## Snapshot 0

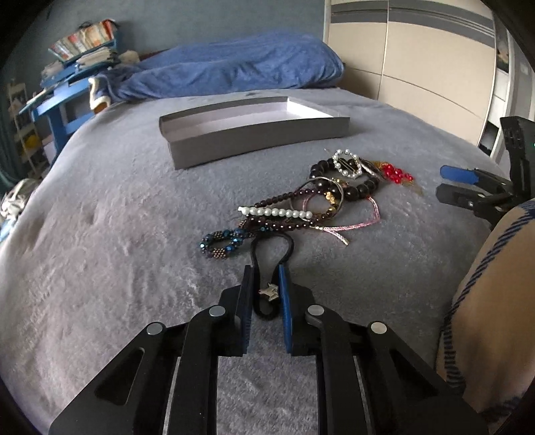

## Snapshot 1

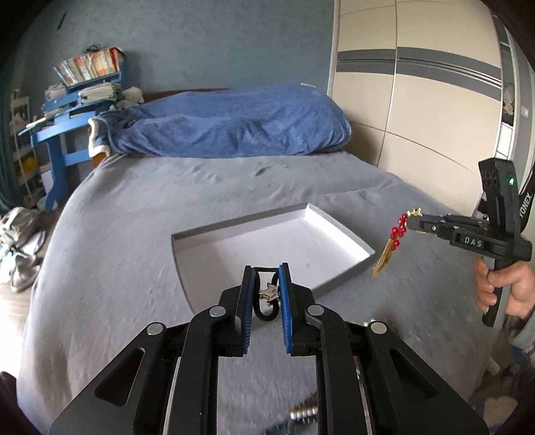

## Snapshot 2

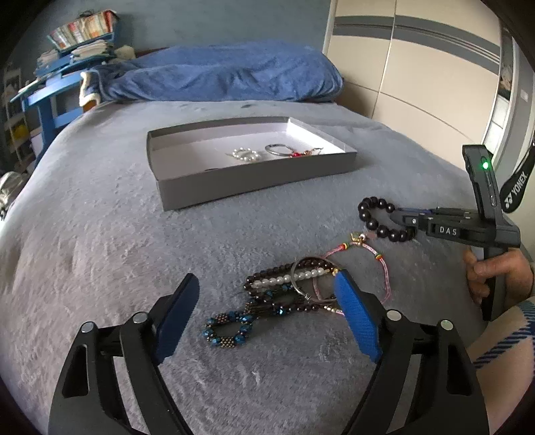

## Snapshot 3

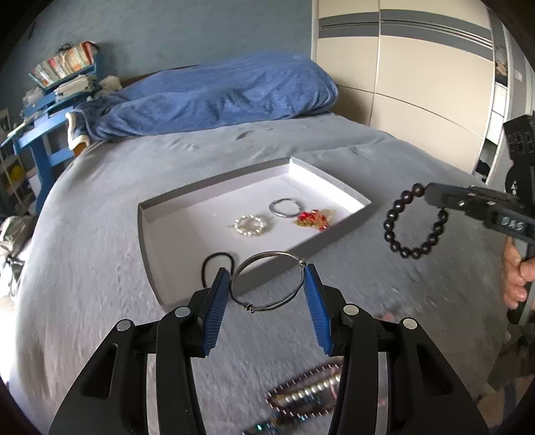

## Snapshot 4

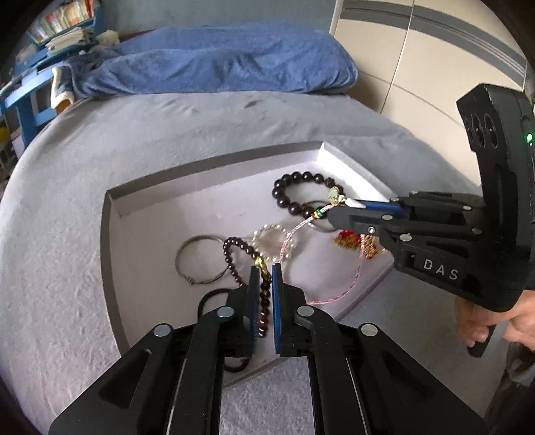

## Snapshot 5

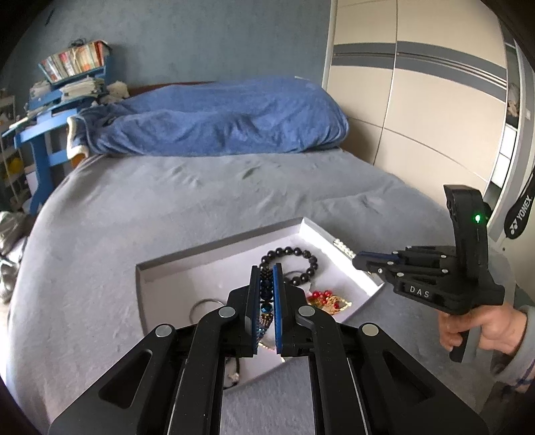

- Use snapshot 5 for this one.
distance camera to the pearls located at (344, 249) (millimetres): 310
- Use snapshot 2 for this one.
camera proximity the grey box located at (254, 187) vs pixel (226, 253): pixel (226, 253)
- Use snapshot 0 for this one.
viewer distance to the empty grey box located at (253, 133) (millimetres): 240
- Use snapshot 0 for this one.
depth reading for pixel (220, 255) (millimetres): 133
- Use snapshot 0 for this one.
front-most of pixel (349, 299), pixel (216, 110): pixel (349, 299)
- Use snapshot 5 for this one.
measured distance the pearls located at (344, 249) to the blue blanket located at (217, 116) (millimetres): 797
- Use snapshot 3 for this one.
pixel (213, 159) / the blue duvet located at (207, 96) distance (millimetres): 544
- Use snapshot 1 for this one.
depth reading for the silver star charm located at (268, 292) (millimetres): 112
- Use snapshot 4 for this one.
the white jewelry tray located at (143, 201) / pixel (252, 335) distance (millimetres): 180
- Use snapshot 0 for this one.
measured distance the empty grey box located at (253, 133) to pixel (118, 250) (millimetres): 198
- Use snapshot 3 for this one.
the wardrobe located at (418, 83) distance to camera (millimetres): 832
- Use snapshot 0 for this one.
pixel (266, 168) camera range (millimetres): 226
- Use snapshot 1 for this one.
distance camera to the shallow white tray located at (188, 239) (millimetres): 334
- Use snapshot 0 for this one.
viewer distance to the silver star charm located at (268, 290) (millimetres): 113
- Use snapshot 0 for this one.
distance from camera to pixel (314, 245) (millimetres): 143
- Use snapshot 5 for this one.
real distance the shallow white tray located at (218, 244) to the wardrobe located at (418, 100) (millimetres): 1506
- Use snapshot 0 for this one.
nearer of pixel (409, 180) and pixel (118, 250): pixel (118, 250)
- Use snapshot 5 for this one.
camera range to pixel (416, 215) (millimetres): 507
